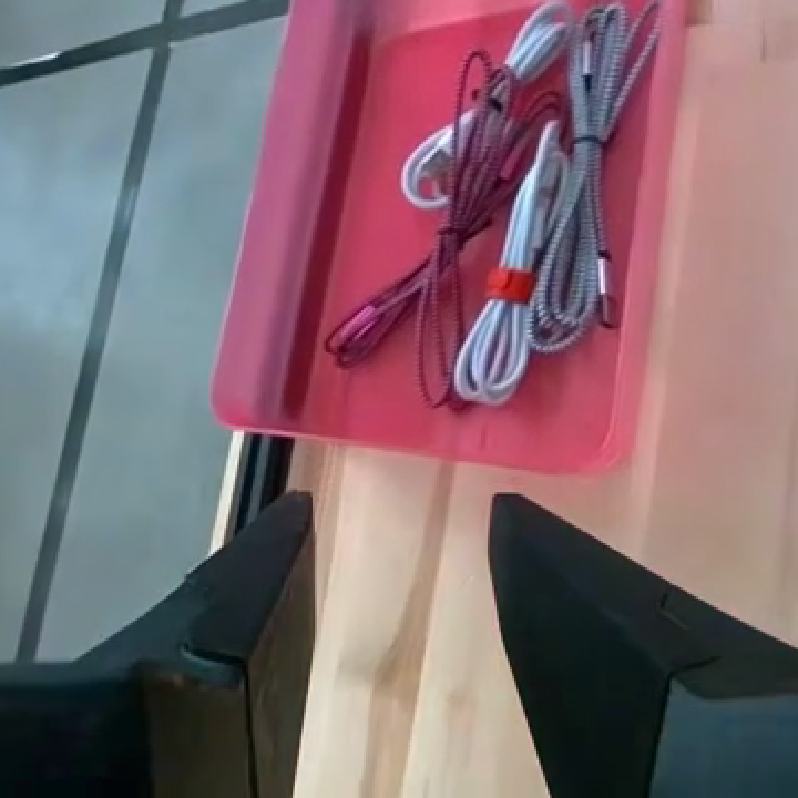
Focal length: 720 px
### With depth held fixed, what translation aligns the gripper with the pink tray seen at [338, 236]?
Translate 2.1 centimeters to the left and 0.8 centimeters up.

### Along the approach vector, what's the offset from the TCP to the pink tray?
Approx. 30.7 centimeters.

